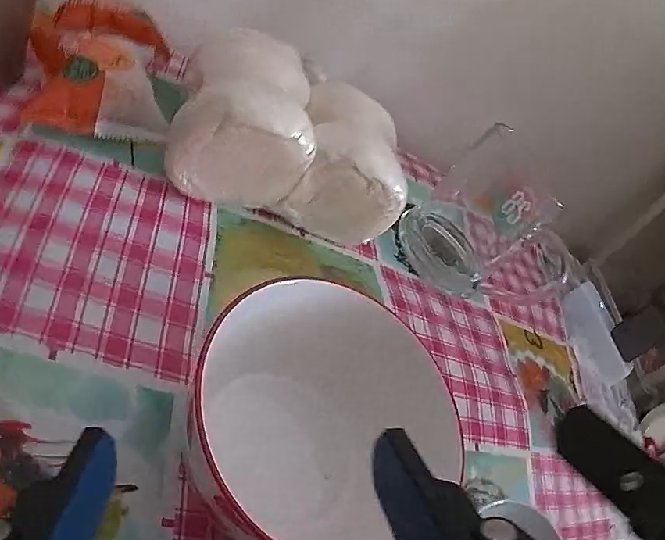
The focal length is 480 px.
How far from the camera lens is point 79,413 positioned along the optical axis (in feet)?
0.540

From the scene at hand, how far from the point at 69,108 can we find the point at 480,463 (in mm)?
324

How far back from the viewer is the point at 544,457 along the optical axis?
0.318 m

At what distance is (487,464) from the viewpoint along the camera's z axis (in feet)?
0.916

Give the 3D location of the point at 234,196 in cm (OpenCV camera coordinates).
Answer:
(-5.5, -4.3, 27.1)

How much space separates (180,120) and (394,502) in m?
0.214

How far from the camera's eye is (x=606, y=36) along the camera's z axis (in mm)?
428

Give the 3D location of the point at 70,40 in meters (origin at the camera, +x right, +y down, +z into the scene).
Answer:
(-0.152, -0.147, 0.239)

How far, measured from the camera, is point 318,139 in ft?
0.871

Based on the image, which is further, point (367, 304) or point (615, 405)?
point (615, 405)

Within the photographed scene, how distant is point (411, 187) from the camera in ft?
1.428

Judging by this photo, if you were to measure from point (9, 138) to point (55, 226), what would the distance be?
0.075 meters

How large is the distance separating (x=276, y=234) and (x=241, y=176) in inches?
1.79

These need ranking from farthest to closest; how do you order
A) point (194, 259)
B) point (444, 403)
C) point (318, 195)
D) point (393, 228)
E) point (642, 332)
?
point (642, 332), point (393, 228), point (318, 195), point (194, 259), point (444, 403)

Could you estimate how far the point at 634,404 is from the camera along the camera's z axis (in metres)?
0.495

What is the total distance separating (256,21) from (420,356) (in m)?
0.343

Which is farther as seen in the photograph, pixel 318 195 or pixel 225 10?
pixel 225 10

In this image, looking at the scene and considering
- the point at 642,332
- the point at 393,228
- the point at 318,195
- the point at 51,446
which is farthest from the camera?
the point at 642,332

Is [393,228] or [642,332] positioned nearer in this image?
[393,228]

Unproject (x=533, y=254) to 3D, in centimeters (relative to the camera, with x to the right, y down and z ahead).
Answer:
(23.1, -2.1, 51.6)

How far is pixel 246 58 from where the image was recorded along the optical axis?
10.42 inches

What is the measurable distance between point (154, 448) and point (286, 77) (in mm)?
218

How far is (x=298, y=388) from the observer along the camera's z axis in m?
0.217
